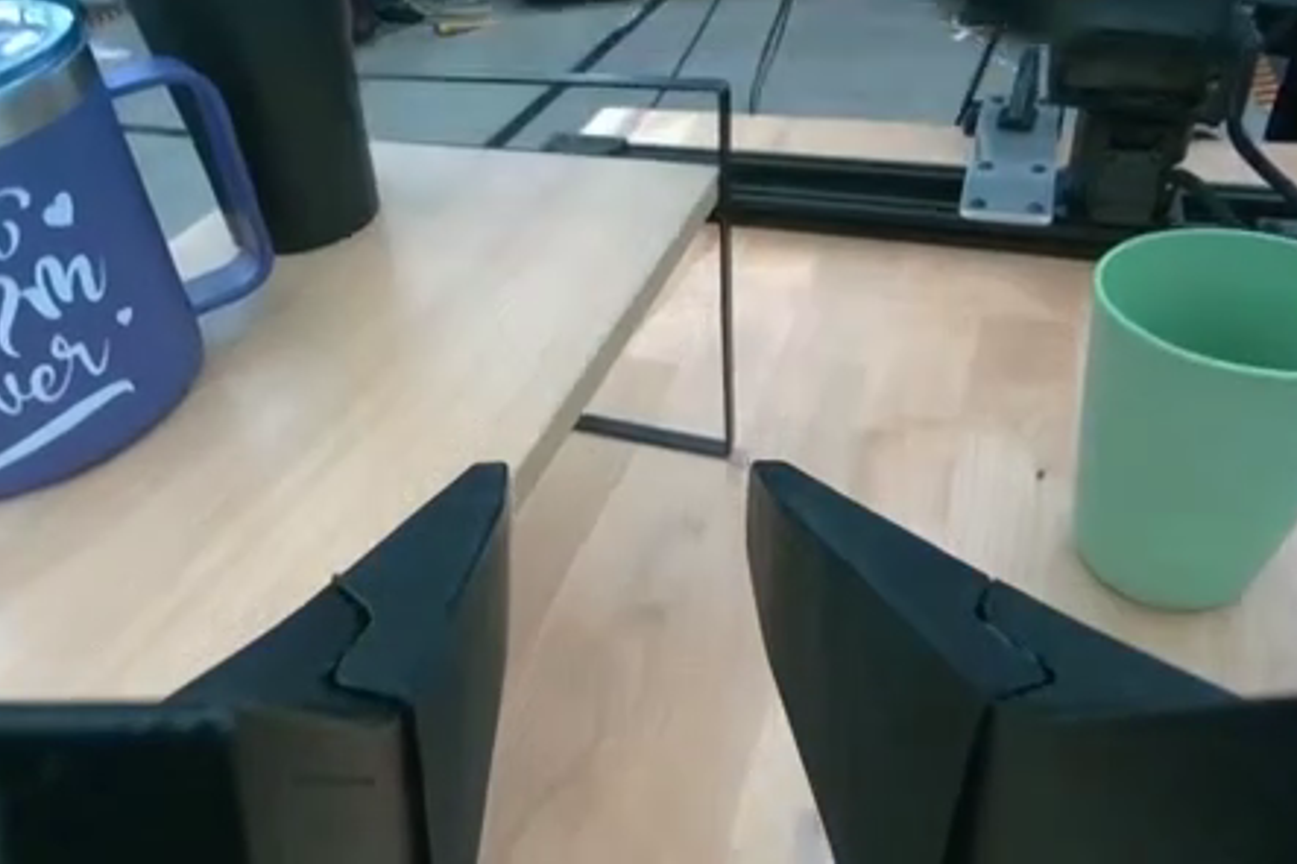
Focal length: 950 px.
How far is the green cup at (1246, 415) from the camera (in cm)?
33.5
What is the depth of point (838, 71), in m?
2.959
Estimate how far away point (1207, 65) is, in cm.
46.4
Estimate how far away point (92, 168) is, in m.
0.241
